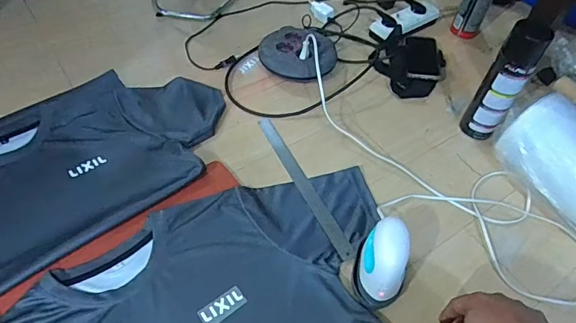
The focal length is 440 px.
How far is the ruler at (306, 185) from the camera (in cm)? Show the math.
Edge pixels: (262, 119), (351, 260)
Actual size ~ 29.3 cm
Size in pixels = sqrt((351 - 262)**2 + (260 - 119)**2) = 167 px
Depth = focal length * actual size / size in pixels = 440 * 29.3 / 167 = 77.2 cm
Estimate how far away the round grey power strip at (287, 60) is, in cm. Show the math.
Edge pixels: (259, 43), (335, 65)
Actual size ~ 16.8 cm
Size in pixels = sqrt((335 - 259)**2 + (65 - 43)**2) = 79 px
Depth = focal length * actual size / size in pixels = 440 * 16.8 / 79 = 93.6 cm
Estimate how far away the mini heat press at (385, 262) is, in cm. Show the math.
Edge pixels: (393, 216), (371, 308)
Actual size ~ 13.4 cm
Size in pixels = sqrt((393 - 371)**2 + (308 - 216)**2) = 95 px
Depth = focal length * actual size / size in pixels = 440 * 13.4 / 95 = 62.1 cm
